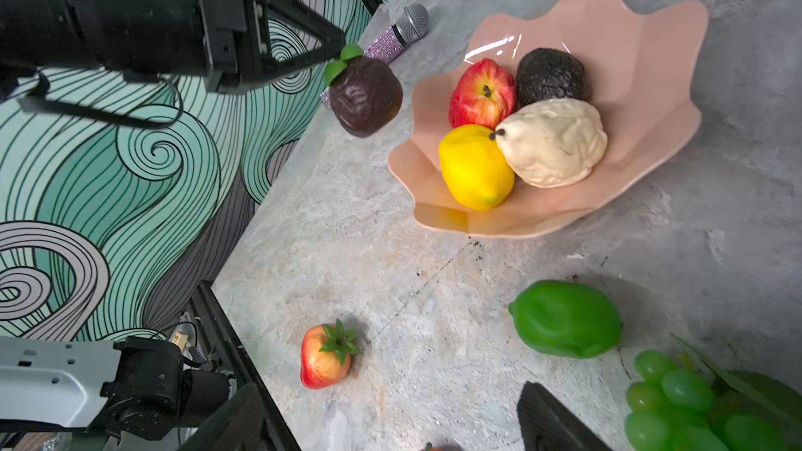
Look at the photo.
Would the NumPy slice img[:, img.shape[1] // 2:] include the part of the salmon fruit bowl seen at (664, 83)?
Answer:
yes
Is a rightward sweep from the image centre the one that risks meeting the salmon fruit bowl seen at (664, 83)?
Answer:
yes
